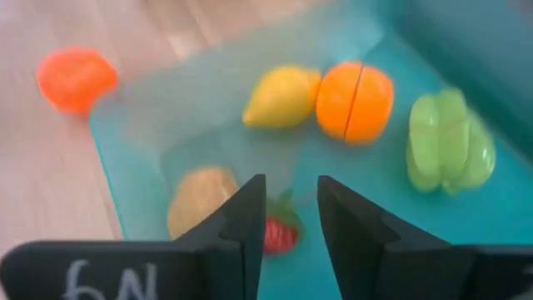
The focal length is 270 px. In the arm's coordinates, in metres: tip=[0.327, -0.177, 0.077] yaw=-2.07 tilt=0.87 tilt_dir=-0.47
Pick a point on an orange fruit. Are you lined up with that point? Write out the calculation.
Orange fruit: at (356, 92)
Spot straight below the gripper: (286, 230)
Offset right in the picture: about 0.047 m
Offset up in the picture: about 0.079 m
Picture right, in the arm's axes = (cos(yaw), sin(yaw)) = (cos(-2.07), sin(-2.07)) = (-0.479, -0.878)
Picture up, in the arm's axes = (-sin(yaw), cos(yaw)) = (0.878, -0.479)
Move = offset right * picture right + offset up * picture up = 0.047 * (-0.479, -0.878) + 0.079 * (0.878, -0.479) = (0.047, -0.079) m
New position = tip + move = (0.327, -0.177) + (0.047, -0.079) = (0.374, -0.256) m
Distance to move = sqrt(0.047^2 + (-0.079)^2) = 0.092 m
Lined up (within 0.02 m)? 0.092 >= 0.02, so no
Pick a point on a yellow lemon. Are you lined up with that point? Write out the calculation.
Yellow lemon: at (280, 107)
Spot straight below the gripper: (286, 230)
Offset right in the picture: about -0.002 m
Offset up in the picture: about 0.077 m
Picture right, in the arm's axes = (cos(yaw), sin(yaw)) = (cos(-2.07), sin(-2.07)) = (-0.479, -0.878)
Picture up, in the arm's axes = (-sin(yaw), cos(yaw)) = (0.878, -0.479)
Move = offset right * picture right + offset up * picture up = -0.002 * (-0.479, -0.878) + 0.077 * (0.878, -0.479) = (0.069, -0.035) m
New position = tip + move = (0.327, -0.177) + (0.069, -0.035) = (0.396, -0.212) m
Distance to move = sqrt(0.069^2 + (-0.035)^2) = 0.077 m
Lined up (within 0.02 m)? 0.077 >= 0.02, so no
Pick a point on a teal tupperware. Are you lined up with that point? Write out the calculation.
Teal tupperware: at (455, 42)
Spot straight below the gripper: (286, 230)
Offset right in the picture: about 0.132 m
Offset up in the picture: about 0.131 m
Picture right, in the arm's axes = (cos(yaw), sin(yaw)) = (cos(-2.07), sin(-2.07)) = (-0.479, -0.878)
Picture up, in the arm's axes = (-sin(yaw), cos(yaw)) = (0.878, -0.479)
Move = offset right * picture right + offset up * picture up = 0.132 * (-0.479, -0.878) + 0.131 * (0.878, -0.479) = (0.052, -0.179) m
New position = tip + move = (0.327, -0.177) + (0.052, -0.179) = (0.379, -0.356) m
Distance to move = sqrt(0.052^2 + (-0.179)^2) = 0.186 m
Lined up (within 0.02 m)? 0.186 >= 0.02, so no
